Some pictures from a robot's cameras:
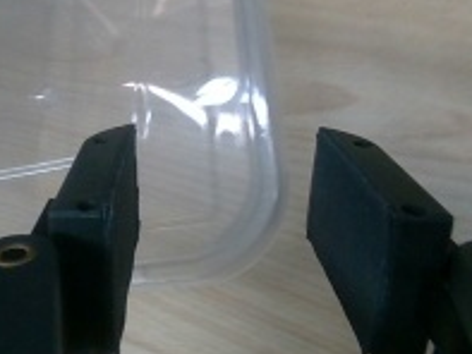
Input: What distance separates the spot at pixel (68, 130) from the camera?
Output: 19.9 centimeters.
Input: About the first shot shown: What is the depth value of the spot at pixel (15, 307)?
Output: 5.9 centimeters.
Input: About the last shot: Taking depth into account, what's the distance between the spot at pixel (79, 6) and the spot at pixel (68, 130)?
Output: 6.1 centimeters.
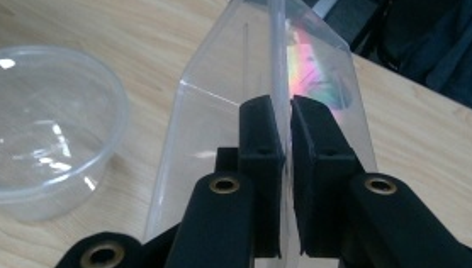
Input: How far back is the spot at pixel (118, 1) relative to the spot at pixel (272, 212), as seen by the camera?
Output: 33.7 centimeters.
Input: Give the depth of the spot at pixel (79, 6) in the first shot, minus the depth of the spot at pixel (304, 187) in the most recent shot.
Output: 13.8 centimeters.
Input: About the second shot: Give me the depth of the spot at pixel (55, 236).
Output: 25.1 centimeters.
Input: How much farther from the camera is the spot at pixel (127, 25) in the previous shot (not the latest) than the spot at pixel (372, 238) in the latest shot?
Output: 14.7 centimeters.
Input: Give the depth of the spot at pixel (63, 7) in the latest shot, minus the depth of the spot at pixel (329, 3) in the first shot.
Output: 20.5 centimeters.
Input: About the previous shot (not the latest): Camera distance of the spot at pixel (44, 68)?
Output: 21.3 centimeters.
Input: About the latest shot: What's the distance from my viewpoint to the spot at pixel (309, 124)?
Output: 9.0 centimeters.
